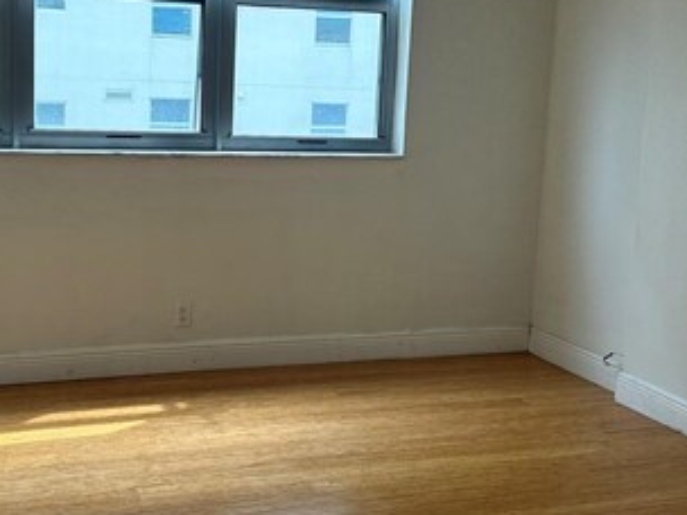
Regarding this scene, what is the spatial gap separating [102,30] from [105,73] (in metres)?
0.19

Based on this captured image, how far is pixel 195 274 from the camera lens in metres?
4.66

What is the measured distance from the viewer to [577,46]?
499cm

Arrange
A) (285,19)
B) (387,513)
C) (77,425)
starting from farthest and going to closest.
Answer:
(285,19), (77,425), (387,513)

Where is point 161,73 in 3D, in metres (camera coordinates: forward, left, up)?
(4.50, 0.82, 0.83)

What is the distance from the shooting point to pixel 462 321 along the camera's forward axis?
17.3 ft

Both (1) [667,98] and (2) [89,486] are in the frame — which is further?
(1) [667,98]

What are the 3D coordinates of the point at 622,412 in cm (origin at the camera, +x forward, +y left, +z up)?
(450, -121, -67)

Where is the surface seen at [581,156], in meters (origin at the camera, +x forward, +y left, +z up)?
(4.98, -1.16, 0.49)

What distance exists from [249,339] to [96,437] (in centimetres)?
115

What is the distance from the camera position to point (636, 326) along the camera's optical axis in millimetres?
4516

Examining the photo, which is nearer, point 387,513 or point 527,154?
point 387,513

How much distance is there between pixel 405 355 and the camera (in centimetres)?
517

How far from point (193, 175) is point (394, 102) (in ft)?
3.58

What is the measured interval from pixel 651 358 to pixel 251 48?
7.39 feet

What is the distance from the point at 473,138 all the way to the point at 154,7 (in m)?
1.72

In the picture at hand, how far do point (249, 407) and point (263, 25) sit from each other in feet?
5.76

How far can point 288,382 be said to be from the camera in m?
4.66

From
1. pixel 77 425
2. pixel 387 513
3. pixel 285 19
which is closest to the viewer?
pixel 387 513

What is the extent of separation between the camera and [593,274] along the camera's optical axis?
4941 mm

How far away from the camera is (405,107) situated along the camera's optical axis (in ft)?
16.2

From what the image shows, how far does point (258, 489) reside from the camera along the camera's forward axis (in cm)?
344

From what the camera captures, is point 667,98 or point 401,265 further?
point 401,265
